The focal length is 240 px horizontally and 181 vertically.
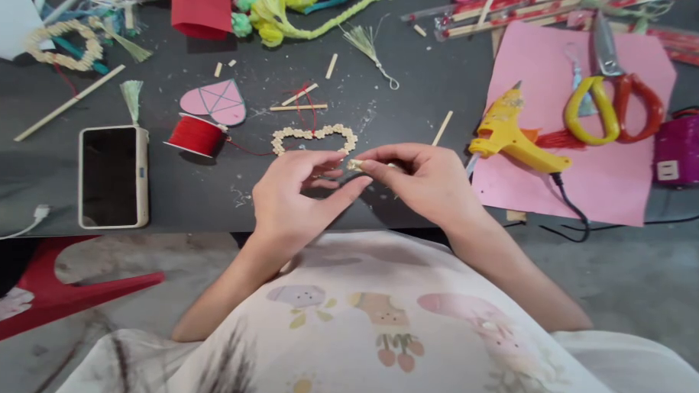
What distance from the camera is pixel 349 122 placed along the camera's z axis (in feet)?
0.995

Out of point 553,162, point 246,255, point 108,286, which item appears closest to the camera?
point 246,255

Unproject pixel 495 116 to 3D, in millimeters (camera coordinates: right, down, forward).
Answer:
(164, -120, 286)

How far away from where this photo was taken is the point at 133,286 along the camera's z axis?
0.919 metres

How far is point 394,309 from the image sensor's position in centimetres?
18.0

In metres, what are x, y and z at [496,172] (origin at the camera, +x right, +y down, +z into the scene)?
(0.174, -0.037, 0.300)

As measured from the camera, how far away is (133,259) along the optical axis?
3.347 ft

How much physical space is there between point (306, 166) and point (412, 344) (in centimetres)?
17.8

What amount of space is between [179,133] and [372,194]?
0.234 m

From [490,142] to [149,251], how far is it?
1.346m

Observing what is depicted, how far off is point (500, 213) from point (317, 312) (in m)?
0.260

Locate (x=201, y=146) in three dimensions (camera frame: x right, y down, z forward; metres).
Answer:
(-0.167, -0.074, 0.263)

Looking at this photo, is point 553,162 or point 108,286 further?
point 108,286

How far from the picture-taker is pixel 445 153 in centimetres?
19.9

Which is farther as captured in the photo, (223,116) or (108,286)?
(108,286)

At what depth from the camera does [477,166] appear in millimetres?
296

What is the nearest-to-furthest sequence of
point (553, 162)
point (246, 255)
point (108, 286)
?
point (246, 255) < point (553, 162) < point (108, 286)

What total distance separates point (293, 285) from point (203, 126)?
0.243 meters

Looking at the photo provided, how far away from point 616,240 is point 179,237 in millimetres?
1873

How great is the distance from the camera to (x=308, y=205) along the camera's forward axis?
196 mm

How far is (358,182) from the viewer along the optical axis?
201 mm

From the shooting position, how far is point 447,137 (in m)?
0.304

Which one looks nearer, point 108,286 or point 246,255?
point 246,255
